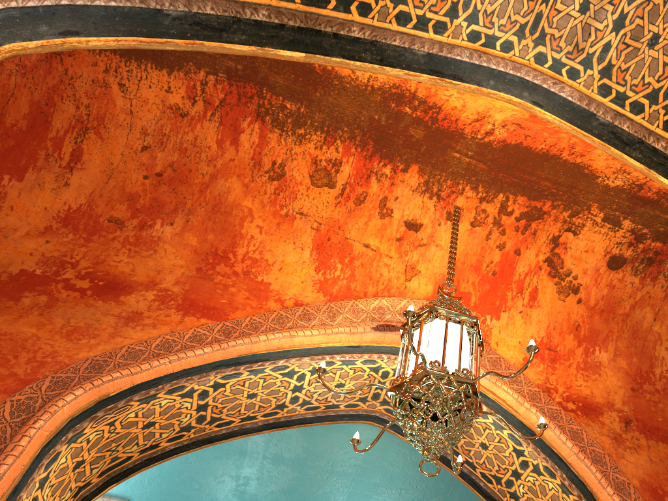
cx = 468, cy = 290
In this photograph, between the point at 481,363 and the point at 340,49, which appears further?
the point at 481,363

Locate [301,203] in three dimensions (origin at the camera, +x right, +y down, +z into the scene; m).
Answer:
(-1.32, -0.69, 4.37)

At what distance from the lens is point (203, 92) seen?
4009 millimetres

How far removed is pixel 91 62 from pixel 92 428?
2525 mm

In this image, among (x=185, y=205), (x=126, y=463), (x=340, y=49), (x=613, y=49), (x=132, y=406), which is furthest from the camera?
(x=185, y=205)

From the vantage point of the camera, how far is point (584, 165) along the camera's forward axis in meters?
4.08

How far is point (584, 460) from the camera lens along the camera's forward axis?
4042 mm

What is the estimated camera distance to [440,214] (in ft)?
14.9

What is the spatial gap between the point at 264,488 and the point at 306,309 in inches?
112

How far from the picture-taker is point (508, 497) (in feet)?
15.4

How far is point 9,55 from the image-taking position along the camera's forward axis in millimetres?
1822

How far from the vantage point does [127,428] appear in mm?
3643

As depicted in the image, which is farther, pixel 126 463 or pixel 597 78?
pixel 126 463

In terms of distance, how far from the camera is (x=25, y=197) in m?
3.91

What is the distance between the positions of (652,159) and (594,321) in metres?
2.14

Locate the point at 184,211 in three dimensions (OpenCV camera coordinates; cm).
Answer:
(-213, -60, 417)

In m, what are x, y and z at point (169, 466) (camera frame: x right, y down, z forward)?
(-3.05, 1.82, 5.74)

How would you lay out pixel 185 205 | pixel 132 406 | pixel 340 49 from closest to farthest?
1. pixel 340 49
2. pixel 132 406
3. pixel 185 205

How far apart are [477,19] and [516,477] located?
11.2ft

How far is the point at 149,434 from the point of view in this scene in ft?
12.7

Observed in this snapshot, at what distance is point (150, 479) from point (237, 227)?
11.1ft

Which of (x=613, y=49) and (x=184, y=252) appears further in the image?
(x=184, y=252)

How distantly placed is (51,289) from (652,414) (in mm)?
4576
